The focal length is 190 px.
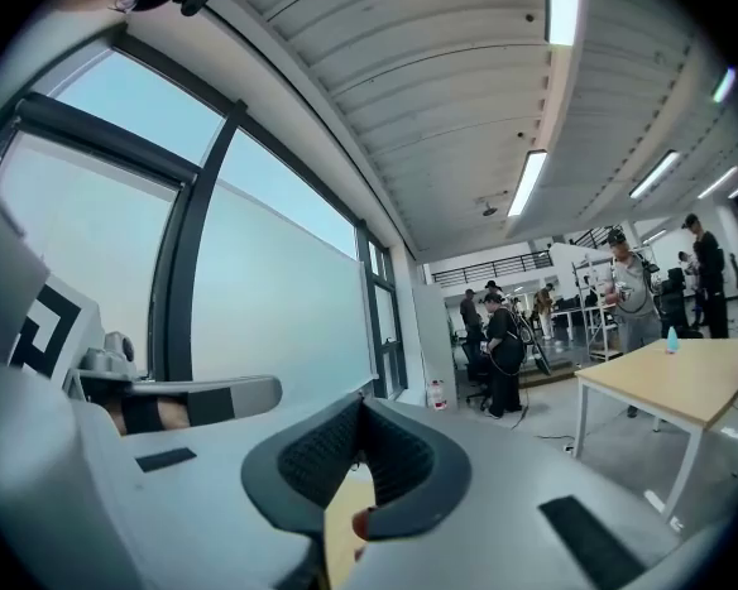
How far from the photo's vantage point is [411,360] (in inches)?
101.18

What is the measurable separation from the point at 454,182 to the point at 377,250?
1.389 meters

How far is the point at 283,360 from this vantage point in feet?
3.055

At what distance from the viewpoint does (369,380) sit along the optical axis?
1.711 metres

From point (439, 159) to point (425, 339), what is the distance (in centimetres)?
219.3

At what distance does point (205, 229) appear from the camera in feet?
2.166

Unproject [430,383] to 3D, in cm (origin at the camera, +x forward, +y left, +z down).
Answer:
(232.2, -81.7, 116.8)

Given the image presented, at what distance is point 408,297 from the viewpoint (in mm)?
2772

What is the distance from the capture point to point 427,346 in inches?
98.59

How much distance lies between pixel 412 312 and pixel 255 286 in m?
2.200

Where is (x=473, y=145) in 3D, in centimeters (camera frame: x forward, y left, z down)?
(149.1, -103.4, -148.6)

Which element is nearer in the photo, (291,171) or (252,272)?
(252,272)

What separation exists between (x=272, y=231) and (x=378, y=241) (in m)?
1.931

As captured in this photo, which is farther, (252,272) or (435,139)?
(435,139)

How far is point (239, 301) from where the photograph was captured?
0.777 meters

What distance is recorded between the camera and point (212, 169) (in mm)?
584

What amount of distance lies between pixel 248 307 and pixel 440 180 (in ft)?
7.618

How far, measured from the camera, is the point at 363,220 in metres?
2.226

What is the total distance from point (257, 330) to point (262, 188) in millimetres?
898

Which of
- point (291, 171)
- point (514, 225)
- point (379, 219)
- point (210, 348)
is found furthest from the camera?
point (514, 225)

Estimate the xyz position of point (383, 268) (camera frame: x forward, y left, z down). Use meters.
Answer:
(2.902, -0.222, -0.408)

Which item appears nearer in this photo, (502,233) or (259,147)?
(259,147)

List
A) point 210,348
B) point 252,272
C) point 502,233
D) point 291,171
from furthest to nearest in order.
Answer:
point 502,233, point 291,171, point 252,272, point 210,348
